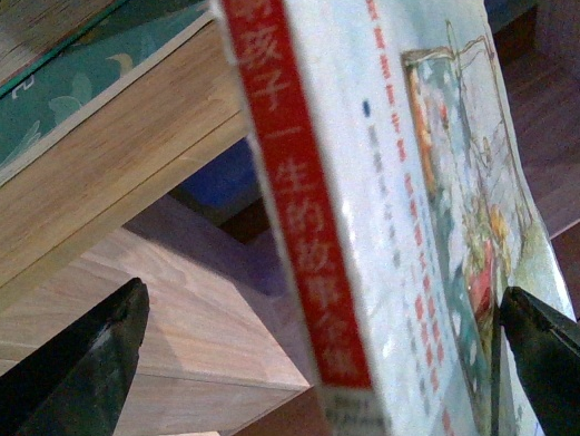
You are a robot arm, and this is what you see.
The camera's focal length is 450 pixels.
Of the surface at 487,414 and the surface at 86,224, which lies nearer to the camera?
=> the surface at 487,414
How far is the surface at 248,309 away from the surface at 421,291? A rough figure will do.
=> 645 millimeters
How far from the surface at 487,414 is the surface at 235,360? A rough figure will do.
=> 490 millimeters
Give me the direct distance from the surface at 86,224 to the surface at 145,163. A rough figure will do.
=> 47 millimeters
what depth is the surface at 235,360 at
A rough figure will do.
=> 549 millimeters
Is the camera closer to the surface at 421,291 than to the surface at 145,163?
=> yep
Is the camera more than 1000 millimeters away from the surface at 205,374?
=> nope
Is the surface at 248,309 more distant from the camera than 1500 millimeters?
=> nope
